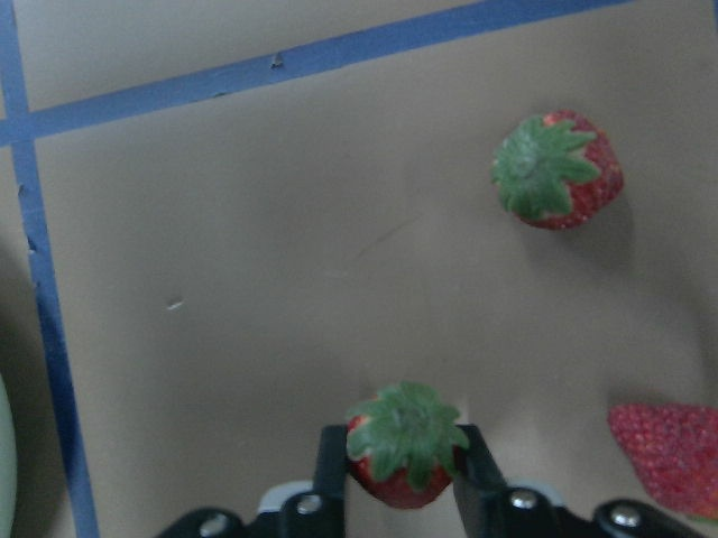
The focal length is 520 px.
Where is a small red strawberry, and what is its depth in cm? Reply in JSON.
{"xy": [669, 442], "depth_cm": 14.2}
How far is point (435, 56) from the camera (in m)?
0.166
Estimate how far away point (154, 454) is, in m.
0.187
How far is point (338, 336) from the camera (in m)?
0.175
